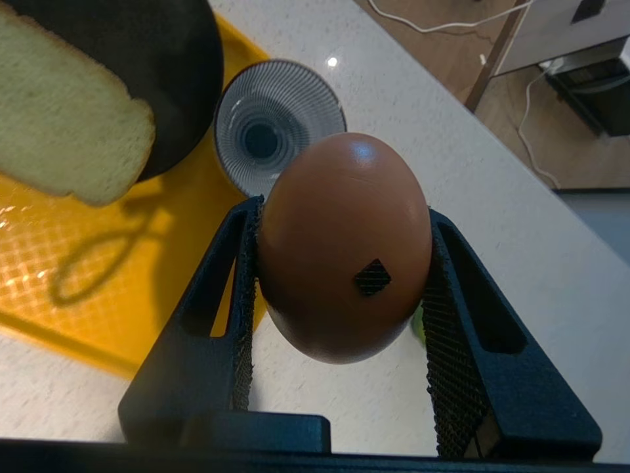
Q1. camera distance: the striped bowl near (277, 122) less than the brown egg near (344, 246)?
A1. no

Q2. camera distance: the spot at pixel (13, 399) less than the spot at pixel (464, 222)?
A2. yes

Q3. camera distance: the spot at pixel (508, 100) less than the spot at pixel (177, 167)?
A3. no

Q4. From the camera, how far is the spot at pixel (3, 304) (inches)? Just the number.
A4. 11.9

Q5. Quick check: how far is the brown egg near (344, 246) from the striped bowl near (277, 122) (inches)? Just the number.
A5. 11.5

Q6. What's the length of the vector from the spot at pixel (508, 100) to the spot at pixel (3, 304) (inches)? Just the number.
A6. 65.8

